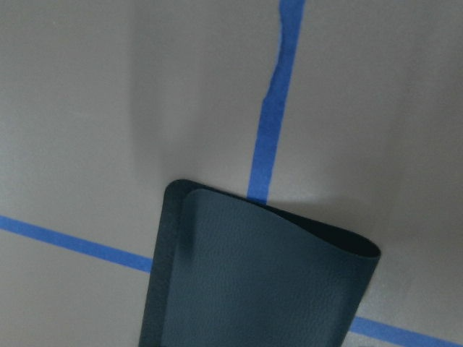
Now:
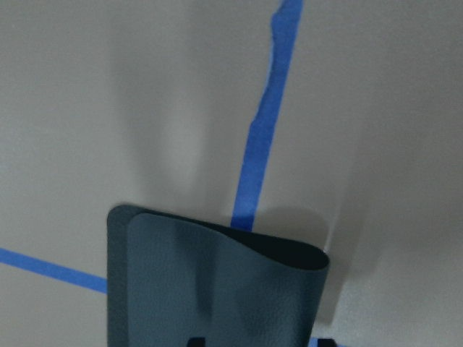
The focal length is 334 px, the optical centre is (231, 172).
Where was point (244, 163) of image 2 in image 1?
[257, 138]
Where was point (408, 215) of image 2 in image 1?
[415, 184]
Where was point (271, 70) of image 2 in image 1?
[281, 49]
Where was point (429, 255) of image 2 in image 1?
[438, 224]
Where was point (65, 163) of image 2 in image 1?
[97, 145]
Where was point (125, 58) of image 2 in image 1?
[150, 45]
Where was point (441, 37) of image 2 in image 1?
[438, 10]
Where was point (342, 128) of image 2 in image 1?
[348, 101]
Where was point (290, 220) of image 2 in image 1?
[302, 192]
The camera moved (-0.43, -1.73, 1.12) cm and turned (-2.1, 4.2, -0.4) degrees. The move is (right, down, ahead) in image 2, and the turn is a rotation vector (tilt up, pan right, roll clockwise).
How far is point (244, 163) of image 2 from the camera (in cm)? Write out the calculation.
Match in image 1: (257, 138)
Lens distortion: small
Corrected for the turn = (257, 138) rotated by (2.1, -4.2, 0.4) degrees = (233, 126)
Shift in y = 126 − 163 = -37 px
Pixels from centre = 126 − 172 = -46 px
Depth = (focal length × move down − pixels from centre × move ahead) ÷ shift = (334 × (-1.73) − (-46) × 1.12) ÷ (-37) = (-577.82 − (-51.52)) ÷ (-37) = -526.3 ÷ (-37) = 14.2 cm
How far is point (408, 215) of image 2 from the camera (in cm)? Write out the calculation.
Match in image 1: (415, 184)
Lens distortion: small
Corrected for the turn = (415, 184) rotated by (2.1, -4.2, 0.4) degrees = (384, 173)
Shift in y = 173 − 215 = -42 px
Pixels from centre = 173 − 172 = 1 px
Depth = (focal length × move down − pixels from centre × move ahead) ÷ shift = (334 × (-1.73) − 1 × 1.12) ÷ (-42) = (-577.82 − 1.12) ÷ (-42) = -578.94 ÷ (-42) = 13.8 cm
